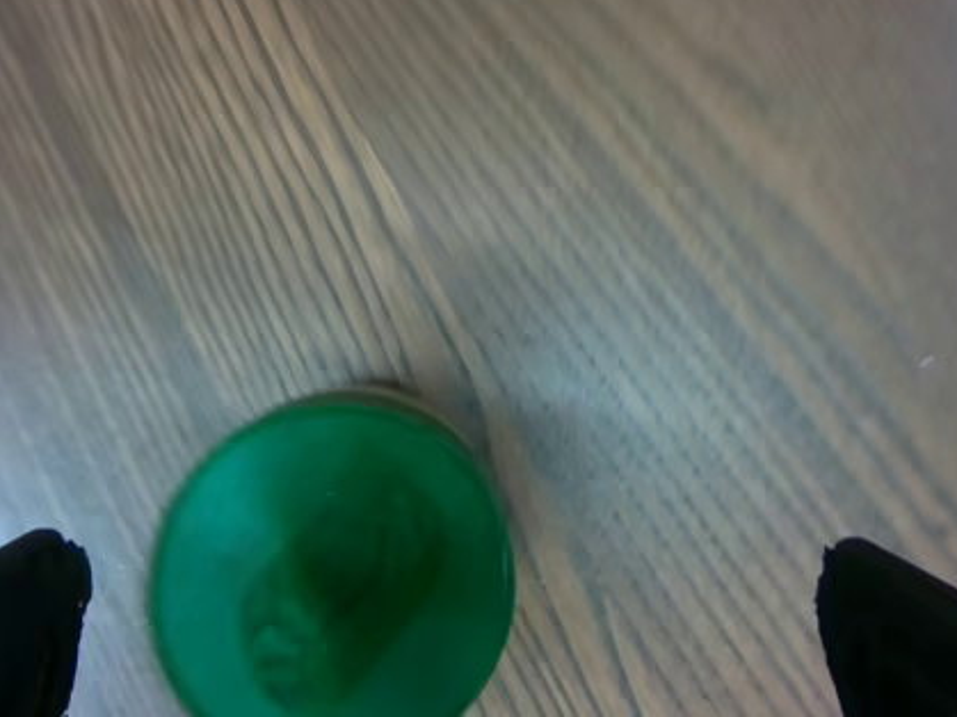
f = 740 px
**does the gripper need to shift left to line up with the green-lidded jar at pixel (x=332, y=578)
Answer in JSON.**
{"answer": true}

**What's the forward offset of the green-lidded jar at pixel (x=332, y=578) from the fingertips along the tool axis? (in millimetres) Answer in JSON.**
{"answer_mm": 26}

